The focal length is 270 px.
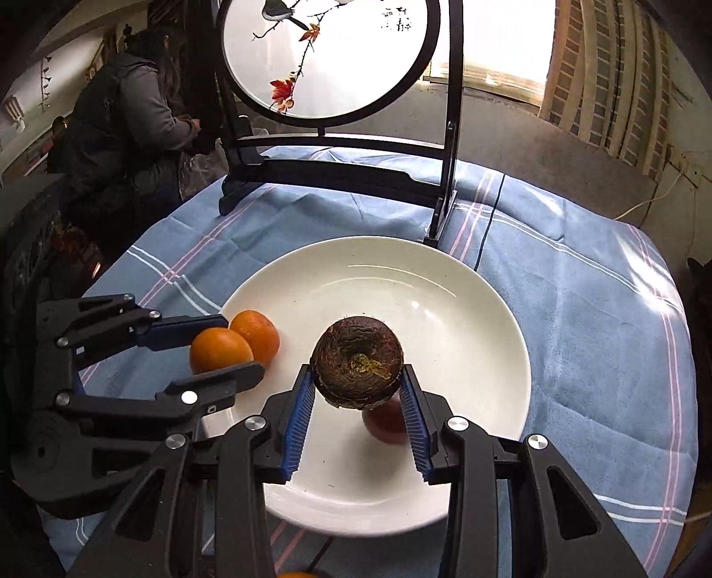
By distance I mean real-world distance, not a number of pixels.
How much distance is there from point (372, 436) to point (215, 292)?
0.230 m

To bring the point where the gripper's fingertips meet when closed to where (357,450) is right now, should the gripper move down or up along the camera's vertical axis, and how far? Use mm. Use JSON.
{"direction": "down", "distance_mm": 66}

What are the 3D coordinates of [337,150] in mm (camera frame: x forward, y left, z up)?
(507, 41, 317)

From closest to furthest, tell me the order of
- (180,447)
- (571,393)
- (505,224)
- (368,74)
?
(180,447)
(571,393)
(368,74)
(505,224)

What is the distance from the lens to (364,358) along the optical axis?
111 mm

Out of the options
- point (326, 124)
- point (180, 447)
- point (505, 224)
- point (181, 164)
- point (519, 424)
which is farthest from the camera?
point (181, 164)

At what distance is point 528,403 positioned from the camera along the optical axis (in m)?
0.152

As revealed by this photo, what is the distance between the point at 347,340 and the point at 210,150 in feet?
4.495

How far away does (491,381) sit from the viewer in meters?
0.187

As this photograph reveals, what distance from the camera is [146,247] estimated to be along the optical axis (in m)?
0.352

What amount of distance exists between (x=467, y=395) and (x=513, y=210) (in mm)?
313

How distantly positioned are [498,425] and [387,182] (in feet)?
0.985

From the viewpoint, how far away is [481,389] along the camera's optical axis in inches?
7.39

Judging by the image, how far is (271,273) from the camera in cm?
25.4

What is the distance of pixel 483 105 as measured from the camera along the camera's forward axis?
0.664 m

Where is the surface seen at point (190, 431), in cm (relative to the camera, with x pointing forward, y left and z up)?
(8.4, 6.5, -5.1)

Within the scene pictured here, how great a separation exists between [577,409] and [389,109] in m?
1.066

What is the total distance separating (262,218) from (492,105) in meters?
0.837

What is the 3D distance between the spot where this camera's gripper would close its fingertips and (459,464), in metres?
0.073

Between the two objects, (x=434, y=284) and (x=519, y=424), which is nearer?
(x=519, y=424)

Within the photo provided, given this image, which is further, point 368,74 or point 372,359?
point 368,74

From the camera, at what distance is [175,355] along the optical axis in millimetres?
230

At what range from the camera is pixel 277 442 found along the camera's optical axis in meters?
0.073

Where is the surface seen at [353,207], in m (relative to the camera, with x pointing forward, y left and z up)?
(0.376, 0.007, 0.136)

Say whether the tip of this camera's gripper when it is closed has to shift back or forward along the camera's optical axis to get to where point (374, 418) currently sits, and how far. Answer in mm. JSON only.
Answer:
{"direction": "forward", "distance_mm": 27}

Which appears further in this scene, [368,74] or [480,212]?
[480,212]

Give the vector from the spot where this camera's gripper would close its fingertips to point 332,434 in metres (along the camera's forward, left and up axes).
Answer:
(0.050, 0.019, -0.057)
